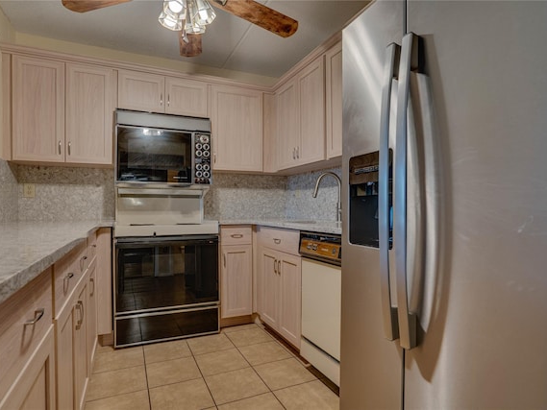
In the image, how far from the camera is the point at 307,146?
8.46 feet

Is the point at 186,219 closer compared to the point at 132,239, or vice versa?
the point at 132,239

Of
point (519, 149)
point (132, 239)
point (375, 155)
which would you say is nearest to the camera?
point (519, 149)

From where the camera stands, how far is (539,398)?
67 cm

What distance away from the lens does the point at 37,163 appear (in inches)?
102

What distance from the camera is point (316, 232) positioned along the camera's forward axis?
1.90 m

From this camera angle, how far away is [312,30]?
2.60m

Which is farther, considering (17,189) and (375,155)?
(17,189)

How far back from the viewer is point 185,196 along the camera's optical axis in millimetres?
2918

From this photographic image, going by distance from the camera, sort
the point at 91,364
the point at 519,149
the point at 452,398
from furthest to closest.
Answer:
1. the point at 91,364
2. the point at 452,398
3. the point at 519,149

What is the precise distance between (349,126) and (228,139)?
6.49ft

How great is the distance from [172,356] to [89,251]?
3.08 feet

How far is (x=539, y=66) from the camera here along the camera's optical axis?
0.67 m

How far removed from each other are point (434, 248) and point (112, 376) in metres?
2.02

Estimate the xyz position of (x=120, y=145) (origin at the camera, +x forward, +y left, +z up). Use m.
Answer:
(2.51, 1.20, 0.47)

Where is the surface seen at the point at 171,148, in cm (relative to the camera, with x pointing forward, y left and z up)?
(267, 85, 47)

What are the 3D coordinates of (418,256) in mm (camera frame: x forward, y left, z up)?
(883, -399, -142)

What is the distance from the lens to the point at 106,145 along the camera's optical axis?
2638mm

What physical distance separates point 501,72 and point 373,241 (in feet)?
1.98

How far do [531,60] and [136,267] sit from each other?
8.04 ft

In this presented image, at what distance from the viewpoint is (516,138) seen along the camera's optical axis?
702mm

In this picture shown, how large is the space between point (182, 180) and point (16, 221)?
133cm

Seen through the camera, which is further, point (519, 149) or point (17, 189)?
point (17, 189)
